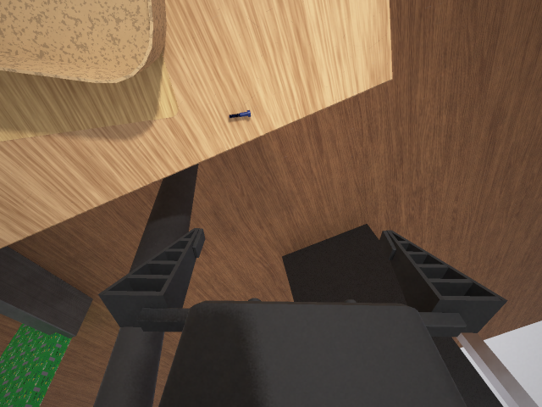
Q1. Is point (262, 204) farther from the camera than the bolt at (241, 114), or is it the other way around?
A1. point (262, 204)

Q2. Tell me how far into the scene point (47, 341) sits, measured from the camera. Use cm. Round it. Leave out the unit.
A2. 126

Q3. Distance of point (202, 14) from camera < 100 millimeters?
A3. no

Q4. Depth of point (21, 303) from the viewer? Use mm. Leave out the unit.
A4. 1155

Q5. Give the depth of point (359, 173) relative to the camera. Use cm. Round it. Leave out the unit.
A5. 130

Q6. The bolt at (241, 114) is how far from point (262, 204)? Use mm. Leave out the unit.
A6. 1034

